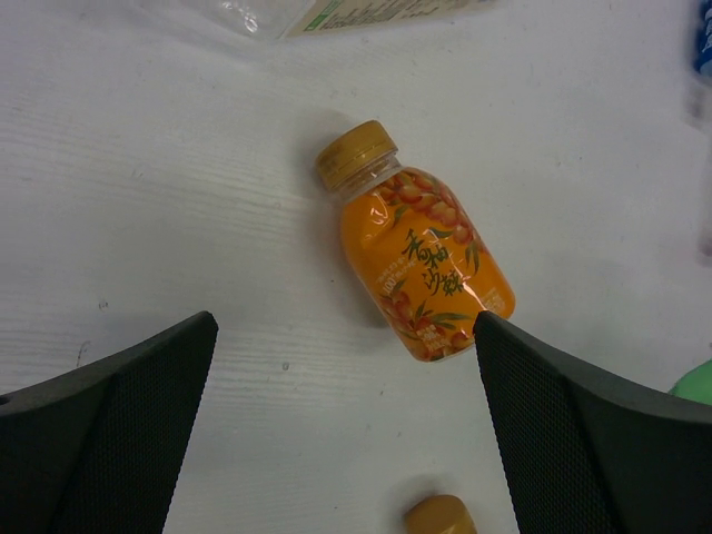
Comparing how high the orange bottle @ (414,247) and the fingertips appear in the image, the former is higher.
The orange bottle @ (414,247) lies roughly 68mm from the fingertips.
